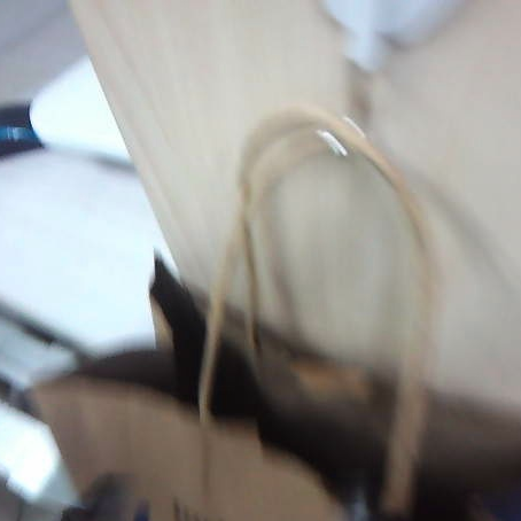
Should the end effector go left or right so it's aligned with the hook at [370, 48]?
Right

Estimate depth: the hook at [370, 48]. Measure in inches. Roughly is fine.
4 in

